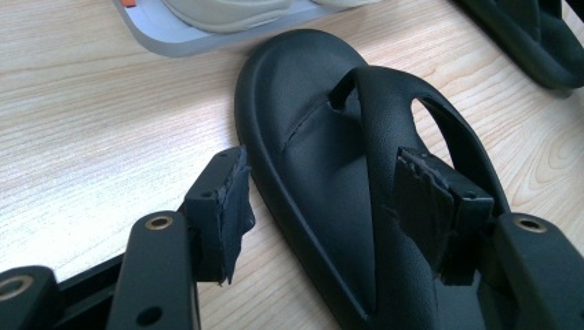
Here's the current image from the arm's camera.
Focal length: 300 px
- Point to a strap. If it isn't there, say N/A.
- (384, 124)
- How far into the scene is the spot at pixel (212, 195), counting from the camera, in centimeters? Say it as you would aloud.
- seven centimetres
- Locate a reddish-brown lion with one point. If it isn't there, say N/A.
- N/A
